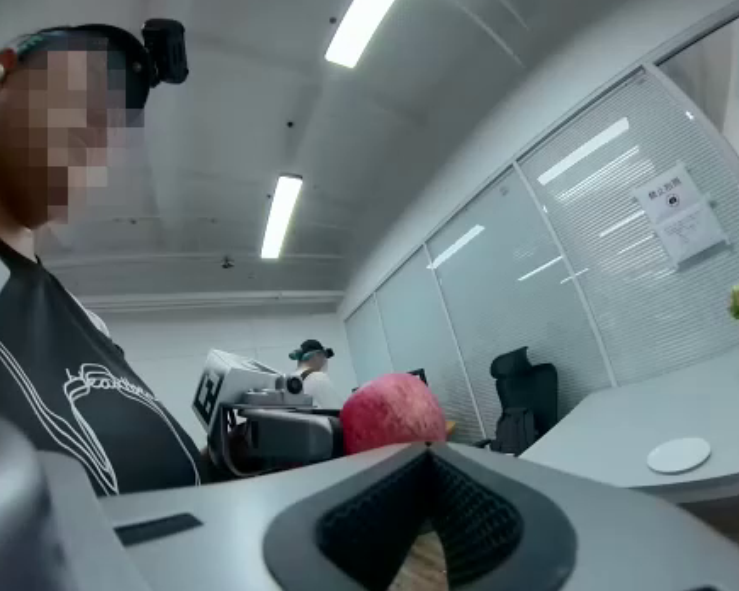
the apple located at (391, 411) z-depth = 0.142 metres
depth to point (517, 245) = 1.610 metres
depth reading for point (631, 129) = 0.865 metres
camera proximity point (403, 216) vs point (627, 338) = point (627, 338)
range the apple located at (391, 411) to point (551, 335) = 1.681 metres
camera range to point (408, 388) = 0.153 metres
